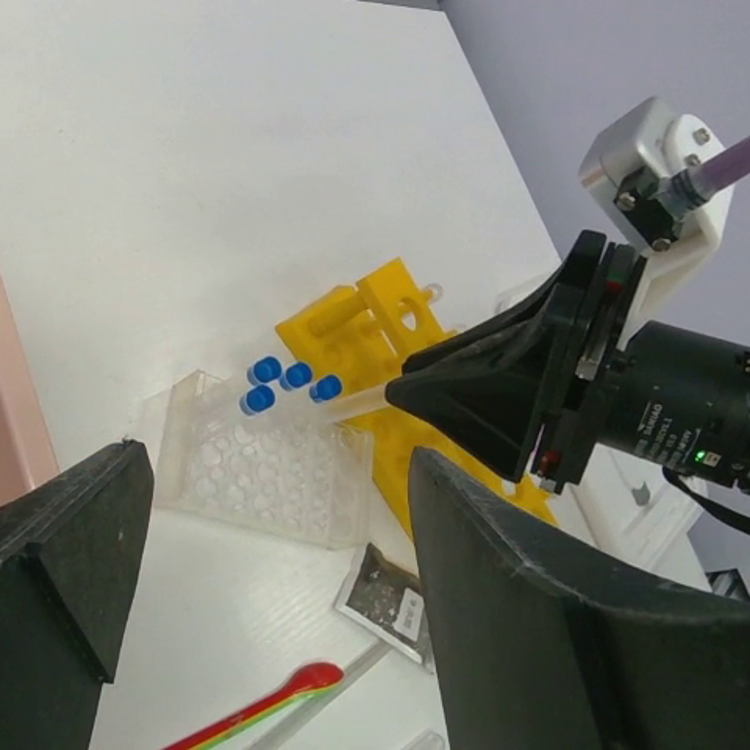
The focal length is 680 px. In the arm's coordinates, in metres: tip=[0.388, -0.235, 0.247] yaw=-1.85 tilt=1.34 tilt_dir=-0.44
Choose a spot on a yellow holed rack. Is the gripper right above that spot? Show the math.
Yellow holed rack: at (364, 339)
Going straight down, the gripper lands at: (15, 571)
Offset right in the picture ≈ 0.213 m
Offset up in the picture ≈ 0.182 m
Picture right, in the arm's axes = (cos(yaw), sin(yaw)) = (cos(-1.85), sin(-1.85)) = (-0.276, -0.961)
Picture up, in the arm's axes = (-sin(yaw), cos(yaw)) = (0.961, -0.276)
Move = offset right · picture right + offset up · picture up = 0.213 · (-0.276, -0.961) + 0.182 · (0.961, -0.276) = (0.116, -0.255) m
New position = tip + move = (0.388, -0.235) + (0.116, -0.255) = (0.504, -0.490) m
Distance to move = √(0.116² + (-0.255)²) = 0.280 m
Lined up (within 0.02 m)? 0.280 ≥ 0.02, so no
